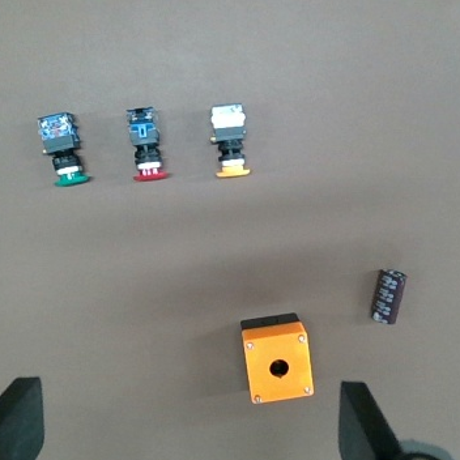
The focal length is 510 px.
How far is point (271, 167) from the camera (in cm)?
59.9
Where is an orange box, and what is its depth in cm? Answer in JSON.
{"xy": [276, 345], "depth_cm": 56.9}
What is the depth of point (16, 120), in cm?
57.6
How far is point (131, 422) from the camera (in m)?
0.641
